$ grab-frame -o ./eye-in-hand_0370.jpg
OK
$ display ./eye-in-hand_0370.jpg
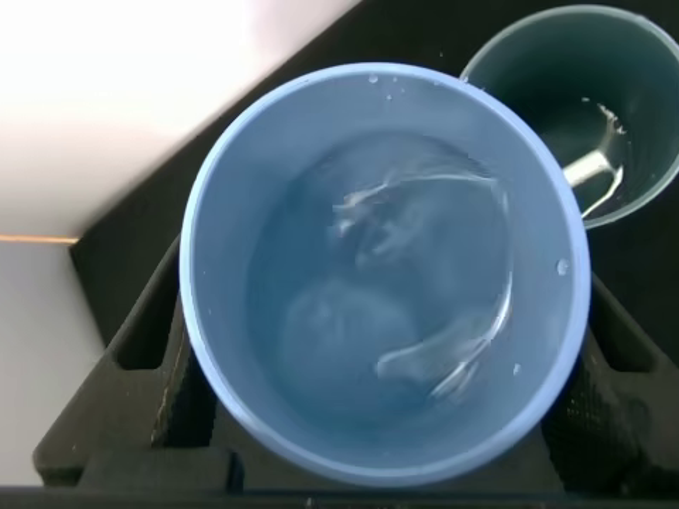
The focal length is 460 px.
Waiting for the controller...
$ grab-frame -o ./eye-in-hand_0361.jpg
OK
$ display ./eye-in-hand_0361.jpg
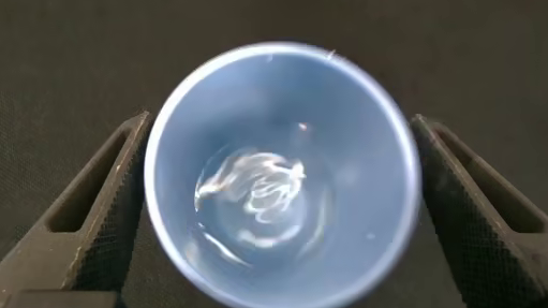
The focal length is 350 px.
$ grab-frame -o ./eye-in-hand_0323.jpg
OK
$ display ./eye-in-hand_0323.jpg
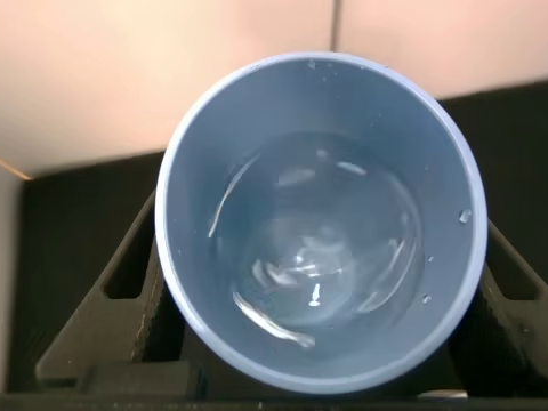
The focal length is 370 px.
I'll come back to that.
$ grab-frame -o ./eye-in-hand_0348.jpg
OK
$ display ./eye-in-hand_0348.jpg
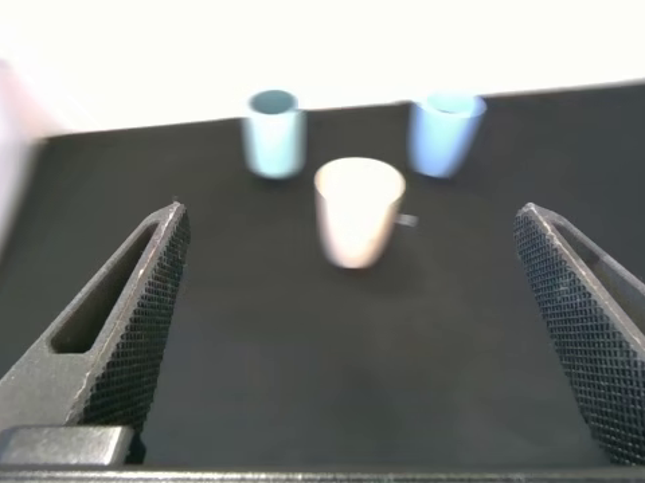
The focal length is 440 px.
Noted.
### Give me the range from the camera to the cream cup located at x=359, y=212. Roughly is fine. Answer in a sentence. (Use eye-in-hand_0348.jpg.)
Measured from the camera, the cream cup located at x=359, y=212 is 414mm away.

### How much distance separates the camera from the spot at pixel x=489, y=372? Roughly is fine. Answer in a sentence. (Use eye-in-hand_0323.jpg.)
The spot at pixel x=489, y=372 has a depth from the camera of 77mm.

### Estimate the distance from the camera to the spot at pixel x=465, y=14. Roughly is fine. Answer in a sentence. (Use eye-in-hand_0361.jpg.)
Measured from the camera, the spot at pixel x=465, y=14 is 232mm away.

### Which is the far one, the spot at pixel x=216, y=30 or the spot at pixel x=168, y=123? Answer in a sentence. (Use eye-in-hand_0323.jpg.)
Depth comparison of the spot at pixel x=216, y=30 and the spot at pixel x=168, y=123: the farther is the spot at pixel x=168, y=123.

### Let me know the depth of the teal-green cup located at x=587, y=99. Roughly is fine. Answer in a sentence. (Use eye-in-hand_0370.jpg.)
The teal-green cup located at x=587, y=99 is at a depth of 222mm.

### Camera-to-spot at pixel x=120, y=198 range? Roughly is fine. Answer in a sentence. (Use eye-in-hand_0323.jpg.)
Along the camera's viewing axis, the spot at pixel x=120, y=198 is 439mm out.

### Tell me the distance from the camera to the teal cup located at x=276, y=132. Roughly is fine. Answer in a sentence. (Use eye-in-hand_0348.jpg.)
The z-distance from the camera to the teal cup located at x=276, y=132 is 534mm.

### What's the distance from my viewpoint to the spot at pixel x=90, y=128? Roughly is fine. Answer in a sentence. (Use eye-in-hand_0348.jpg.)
The depth of the spot at pixel x=90, y=128 is 674mm.

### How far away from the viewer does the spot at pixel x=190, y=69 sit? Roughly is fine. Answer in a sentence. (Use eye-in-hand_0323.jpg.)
The range from the camera to the spot at pixel x=190, y=69 is 355mm.

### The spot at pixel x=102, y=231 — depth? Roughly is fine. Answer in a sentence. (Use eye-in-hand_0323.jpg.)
By my estimate, the spot at pixel x=102, y=231 is 424mm from the camera.

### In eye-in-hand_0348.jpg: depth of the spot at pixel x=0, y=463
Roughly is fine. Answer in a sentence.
Looking through the camera, the spot at pixel x=0, y=463 is about 59mm away.

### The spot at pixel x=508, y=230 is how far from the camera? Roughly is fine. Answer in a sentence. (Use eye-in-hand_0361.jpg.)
The spot at pixel x=508, y=230 sits 82mm from the camera.

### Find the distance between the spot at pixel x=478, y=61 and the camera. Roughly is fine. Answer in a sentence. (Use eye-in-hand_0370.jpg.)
The spot at pixel x=478, y=61 appears at a camera distance of 162mm.

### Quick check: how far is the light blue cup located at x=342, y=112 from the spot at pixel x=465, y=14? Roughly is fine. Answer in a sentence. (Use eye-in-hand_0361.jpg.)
The distance of the light blue cup located at x=342, y=112 from the spot at pixel x=465, y=14 is about 179mm.

